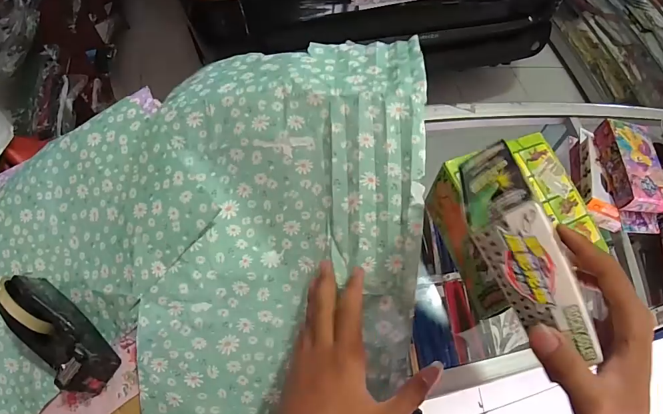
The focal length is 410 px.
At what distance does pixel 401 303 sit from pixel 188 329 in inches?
8.52

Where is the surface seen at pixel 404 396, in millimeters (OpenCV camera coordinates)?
(57, 142, 284)

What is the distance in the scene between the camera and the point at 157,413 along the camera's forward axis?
1.200 feet

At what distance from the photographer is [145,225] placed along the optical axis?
413 millimetres

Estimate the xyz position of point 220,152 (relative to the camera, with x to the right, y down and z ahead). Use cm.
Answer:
(-12.0, -6.2, 43.7)

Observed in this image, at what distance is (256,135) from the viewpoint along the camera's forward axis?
421 mm

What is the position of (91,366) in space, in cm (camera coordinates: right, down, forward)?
(-25.4, 16.0, 35.4)

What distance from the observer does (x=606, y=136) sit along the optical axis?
1.451 feet

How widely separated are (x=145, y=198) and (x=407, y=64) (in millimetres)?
321

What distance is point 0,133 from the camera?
0.74 m

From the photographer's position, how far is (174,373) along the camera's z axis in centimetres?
37.5

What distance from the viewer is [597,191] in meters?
0.44

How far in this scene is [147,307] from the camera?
39.1 centimetres

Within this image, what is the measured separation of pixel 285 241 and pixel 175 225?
11.8cm

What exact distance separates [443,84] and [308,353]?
1572 millimetres

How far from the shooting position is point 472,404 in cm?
131.3

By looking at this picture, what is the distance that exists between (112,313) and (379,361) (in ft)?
1.00
